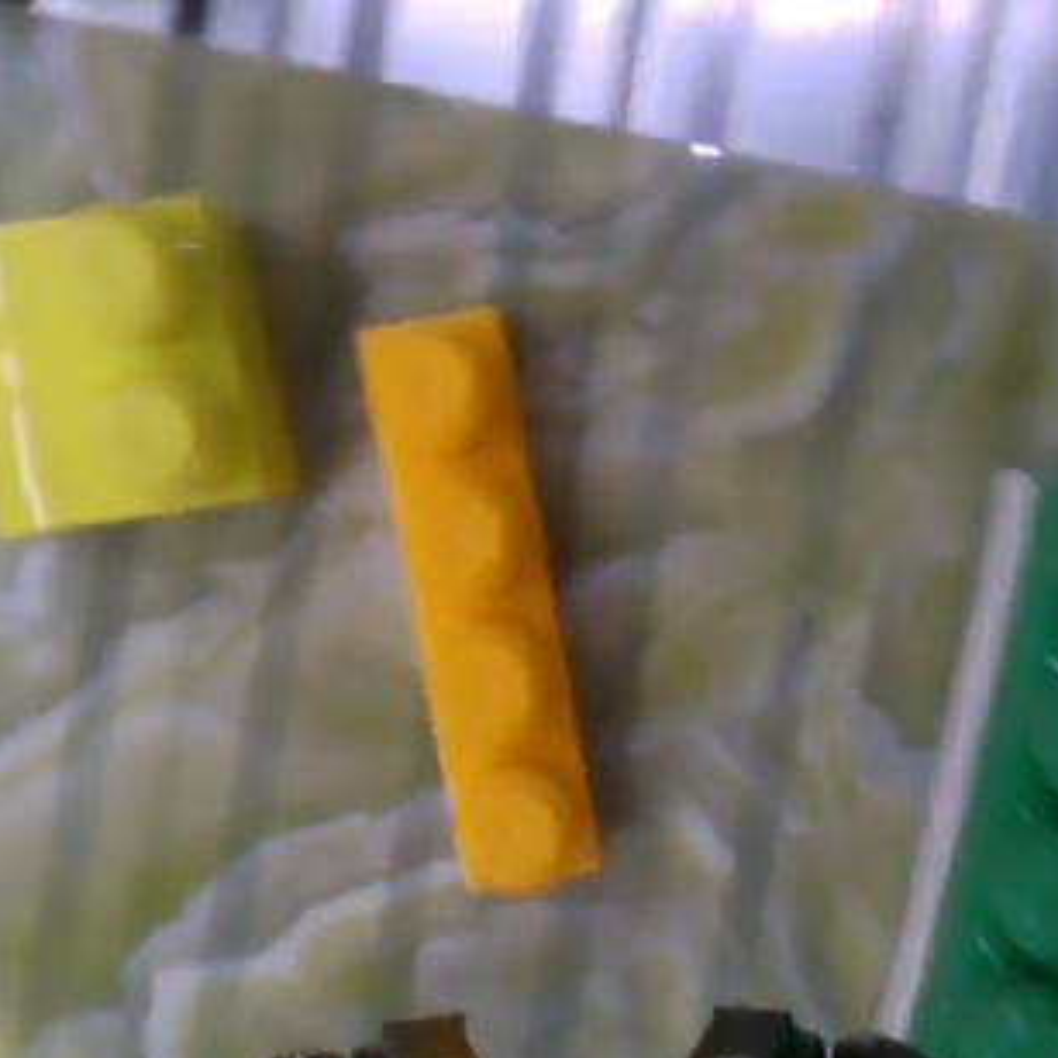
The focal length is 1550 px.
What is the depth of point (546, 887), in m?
0.37
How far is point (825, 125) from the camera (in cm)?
35.8
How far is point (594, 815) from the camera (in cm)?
37.0
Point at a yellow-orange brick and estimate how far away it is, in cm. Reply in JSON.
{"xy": [432, 360], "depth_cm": 32.4}
